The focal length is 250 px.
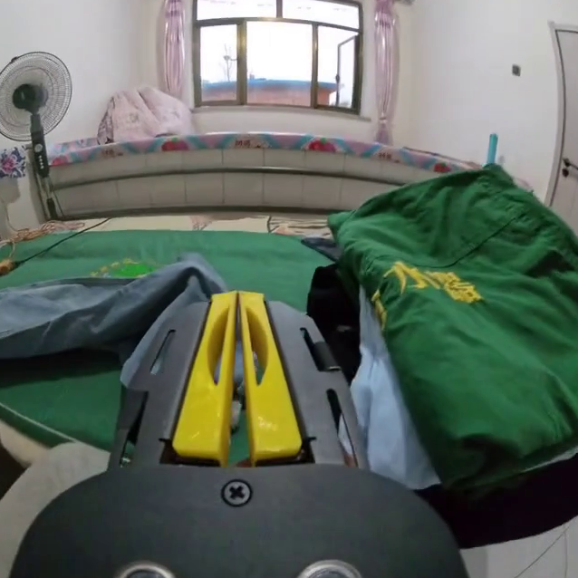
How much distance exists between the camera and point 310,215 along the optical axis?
6.592 feet

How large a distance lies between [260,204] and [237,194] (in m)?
0.195

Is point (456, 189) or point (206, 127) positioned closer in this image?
point (456, 189)

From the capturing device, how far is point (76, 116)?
71.57 inches

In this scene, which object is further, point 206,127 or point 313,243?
point 206,127

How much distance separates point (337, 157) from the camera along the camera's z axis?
1.808 meters

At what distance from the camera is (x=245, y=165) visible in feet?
5.816

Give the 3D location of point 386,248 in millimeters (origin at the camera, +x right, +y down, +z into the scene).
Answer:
(164, -67, 413)

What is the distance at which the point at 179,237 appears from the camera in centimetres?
107.2

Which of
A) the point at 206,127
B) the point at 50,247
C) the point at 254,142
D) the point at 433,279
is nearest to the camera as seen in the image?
the point at 433,279

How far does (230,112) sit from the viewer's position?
3406mm

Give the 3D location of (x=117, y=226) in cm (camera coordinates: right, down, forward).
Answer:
(-94.8, -36.5, 119.2)

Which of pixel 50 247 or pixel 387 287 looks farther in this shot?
pixel 50 247

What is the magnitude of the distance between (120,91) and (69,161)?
1.828 meters

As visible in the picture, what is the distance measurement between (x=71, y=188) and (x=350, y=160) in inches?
92.85

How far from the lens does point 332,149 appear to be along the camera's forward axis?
1769 mm

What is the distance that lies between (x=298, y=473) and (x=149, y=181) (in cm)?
218.8

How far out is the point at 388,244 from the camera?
1.434ft

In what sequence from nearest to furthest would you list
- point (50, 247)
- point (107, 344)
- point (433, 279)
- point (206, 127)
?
point (433, 279)
point (107, 344)
point (50, 247)
point (206, 127)

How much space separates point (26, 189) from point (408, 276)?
2823mm

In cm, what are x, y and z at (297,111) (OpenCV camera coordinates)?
(23.4, -282.1, 356.4)

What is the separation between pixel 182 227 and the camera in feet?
4.011

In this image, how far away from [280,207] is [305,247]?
1.034 m
